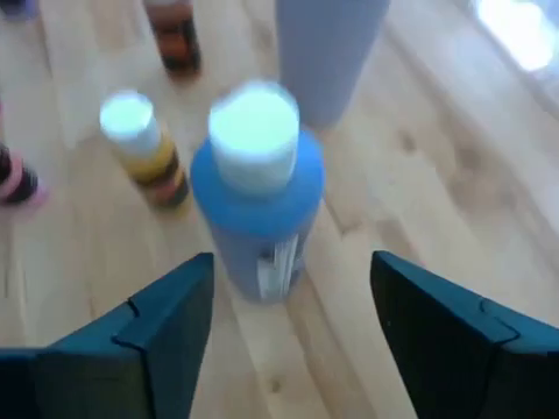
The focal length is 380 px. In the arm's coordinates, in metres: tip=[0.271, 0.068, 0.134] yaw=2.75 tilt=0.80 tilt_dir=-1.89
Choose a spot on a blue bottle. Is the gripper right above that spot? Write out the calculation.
Blue bottle: at (257, 192)
Spot straight below the gripper: (298, 331)
Error right in the picture ≈ -0.012 m
Error up in the picture ≈ 0.020 m
Picture right, in the arm's axes = (cos(yaw), sin(yaw)) = (cos(2.75), sin(2.75)) = (-0.924, 0.382)
Picture up, in the arm's axes = (-sin(yaw), cos(yaw)) = (-0.382, -0.924)
Move = error right × picture right + error up × picture up = -0.012 × (-0.924, 0.382) + 0.020 × (-0.382, -0.924) = (0.003, -0.023) m
New position = tip + move = (0.271, 0.068) + (0.003, -0.023) = (0.274, 0.045) m
Distance to move = √(0.003² + (-0.023)²) = 0.023 m
Lined up (within 0.02 m)? 0.023 ≥ 0.02, so no
